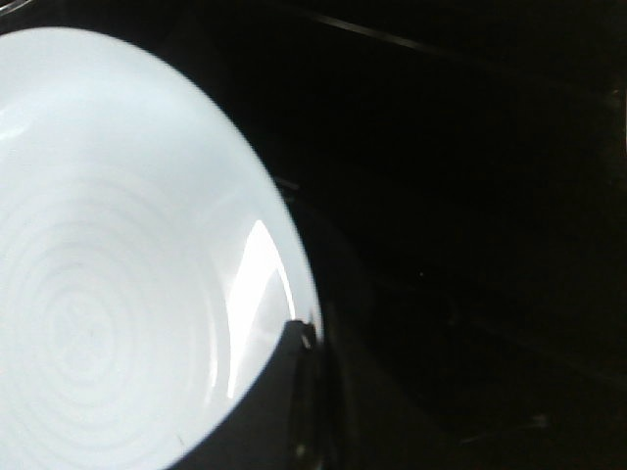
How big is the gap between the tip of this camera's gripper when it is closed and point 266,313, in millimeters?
21

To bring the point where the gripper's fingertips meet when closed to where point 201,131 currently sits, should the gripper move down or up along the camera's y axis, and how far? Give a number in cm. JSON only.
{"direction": "up", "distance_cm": 5.8}

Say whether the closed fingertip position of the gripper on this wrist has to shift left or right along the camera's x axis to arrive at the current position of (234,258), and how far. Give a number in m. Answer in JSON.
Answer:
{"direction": "left", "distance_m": 0.024}

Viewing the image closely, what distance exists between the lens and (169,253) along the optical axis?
140 mm

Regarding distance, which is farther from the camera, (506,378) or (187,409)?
(506,378)

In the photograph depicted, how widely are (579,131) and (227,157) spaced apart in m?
0.139

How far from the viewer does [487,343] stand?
0.597 feet

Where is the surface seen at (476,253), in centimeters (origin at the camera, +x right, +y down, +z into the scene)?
(6.5, 1.1, 18.8)

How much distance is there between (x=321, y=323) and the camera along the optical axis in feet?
0.355

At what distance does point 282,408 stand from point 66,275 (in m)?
0.100

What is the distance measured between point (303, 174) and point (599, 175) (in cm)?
11.4

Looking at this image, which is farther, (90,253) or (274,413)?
(90,253)

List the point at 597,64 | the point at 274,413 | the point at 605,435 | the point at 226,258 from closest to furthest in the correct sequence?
1. the point at 274,413
2. the point at 226,258
3. the point at 605,435
4. the point at 597,64

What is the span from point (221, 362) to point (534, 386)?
0.379 feet

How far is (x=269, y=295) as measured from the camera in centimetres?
13.0

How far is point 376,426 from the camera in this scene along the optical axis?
2.77 inches

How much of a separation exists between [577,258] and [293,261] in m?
0.118

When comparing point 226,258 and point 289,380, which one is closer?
point 289,380

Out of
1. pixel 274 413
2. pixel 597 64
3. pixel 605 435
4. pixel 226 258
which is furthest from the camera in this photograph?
pixel 597 64

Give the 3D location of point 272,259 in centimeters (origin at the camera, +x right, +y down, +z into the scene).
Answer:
(-1.0, 1.0, 13.0)

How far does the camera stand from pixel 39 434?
0.146 m

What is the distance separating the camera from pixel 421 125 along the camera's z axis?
7.83 inches

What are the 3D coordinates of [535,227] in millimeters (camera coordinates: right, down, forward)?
(86, 2, 186)

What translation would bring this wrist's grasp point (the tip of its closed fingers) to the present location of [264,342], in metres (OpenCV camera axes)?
(-0.015, 0.000, 0.013)

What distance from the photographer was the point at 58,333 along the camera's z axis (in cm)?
14.7

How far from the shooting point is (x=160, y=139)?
0.457 feet
